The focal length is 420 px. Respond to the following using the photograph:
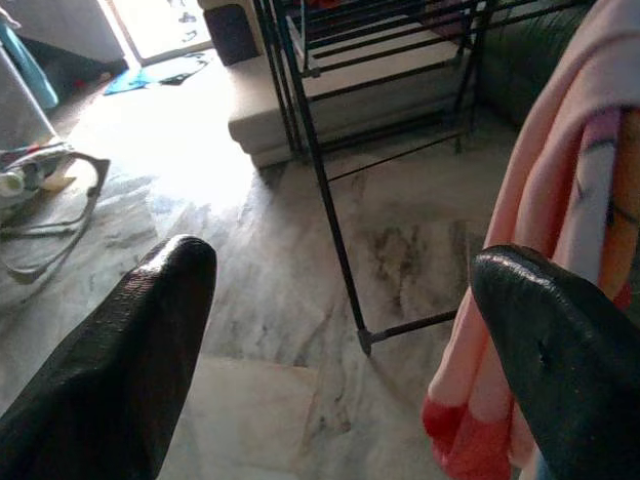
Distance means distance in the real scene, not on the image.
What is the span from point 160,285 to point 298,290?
947mm

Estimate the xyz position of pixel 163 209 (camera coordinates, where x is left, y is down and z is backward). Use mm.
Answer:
(516, -100, -1378)

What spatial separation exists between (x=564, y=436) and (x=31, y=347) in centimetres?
127.5

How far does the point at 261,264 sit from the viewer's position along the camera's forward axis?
3.630 ft

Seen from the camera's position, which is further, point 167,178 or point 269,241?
point 167,178

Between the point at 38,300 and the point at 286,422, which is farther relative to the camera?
the point at 38,300

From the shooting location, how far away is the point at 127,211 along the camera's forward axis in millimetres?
1417

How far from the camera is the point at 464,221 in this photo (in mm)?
1070

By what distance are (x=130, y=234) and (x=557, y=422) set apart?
1407mm

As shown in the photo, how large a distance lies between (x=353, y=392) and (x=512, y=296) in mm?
781

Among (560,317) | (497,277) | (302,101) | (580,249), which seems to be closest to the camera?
(560,317)

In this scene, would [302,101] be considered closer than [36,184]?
Yes

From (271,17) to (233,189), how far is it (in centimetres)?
62.2

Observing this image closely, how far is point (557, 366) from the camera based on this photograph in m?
0.067

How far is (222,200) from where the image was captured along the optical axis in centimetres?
135.1

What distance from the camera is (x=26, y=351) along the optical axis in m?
1.045

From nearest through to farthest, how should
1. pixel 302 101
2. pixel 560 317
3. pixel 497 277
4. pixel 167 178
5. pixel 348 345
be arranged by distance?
pixel 560 317
pixel 497 277
pixel 302 101
pixel 348 345
pixel 167 178

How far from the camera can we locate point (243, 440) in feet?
2.581

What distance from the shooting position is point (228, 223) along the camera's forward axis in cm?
126.0

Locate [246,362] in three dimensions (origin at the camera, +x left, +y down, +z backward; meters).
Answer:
(0.158, 0.265, -0.903)

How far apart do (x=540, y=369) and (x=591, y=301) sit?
0.015 metres

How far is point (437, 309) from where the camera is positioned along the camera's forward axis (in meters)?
0.902

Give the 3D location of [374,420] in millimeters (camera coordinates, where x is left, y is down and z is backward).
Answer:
(-101, 330, -765)
